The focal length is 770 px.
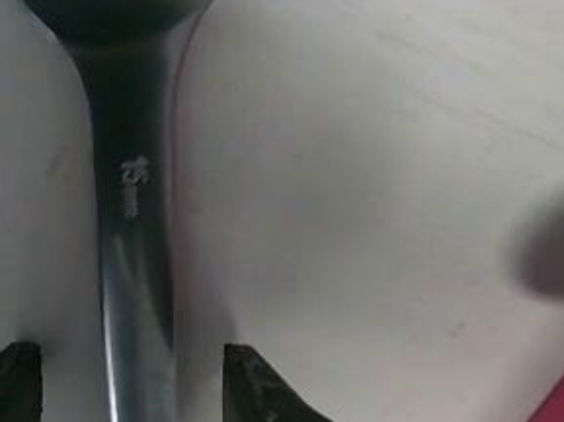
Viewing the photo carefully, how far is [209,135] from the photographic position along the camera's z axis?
0.400 ft

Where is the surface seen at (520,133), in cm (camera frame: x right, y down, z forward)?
(3.9, -1.2, 13.6)

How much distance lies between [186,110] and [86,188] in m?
0.02

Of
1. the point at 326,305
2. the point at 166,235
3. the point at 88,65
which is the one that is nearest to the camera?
the point at 88,65

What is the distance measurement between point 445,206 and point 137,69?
2.43 inches

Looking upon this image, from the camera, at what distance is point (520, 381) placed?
0.18 m

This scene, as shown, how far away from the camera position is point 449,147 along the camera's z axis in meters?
0.14

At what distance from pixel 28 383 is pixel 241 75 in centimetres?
6.1

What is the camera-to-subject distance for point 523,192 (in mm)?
144

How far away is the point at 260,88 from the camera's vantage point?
0.12 metres

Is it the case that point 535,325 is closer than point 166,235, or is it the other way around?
point 166,235

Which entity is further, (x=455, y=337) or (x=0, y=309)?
(x=455, y=337)

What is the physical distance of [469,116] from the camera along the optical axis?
5.18 inches

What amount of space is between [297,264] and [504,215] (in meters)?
0.04

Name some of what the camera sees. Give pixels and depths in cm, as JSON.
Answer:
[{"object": "silver wrench", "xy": [131, 186], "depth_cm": 12.0}]

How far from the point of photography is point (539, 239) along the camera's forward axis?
0.500 feet

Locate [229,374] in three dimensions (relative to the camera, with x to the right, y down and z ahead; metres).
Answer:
(-0.009, 0.026, 0.123)

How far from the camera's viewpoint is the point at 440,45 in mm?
123
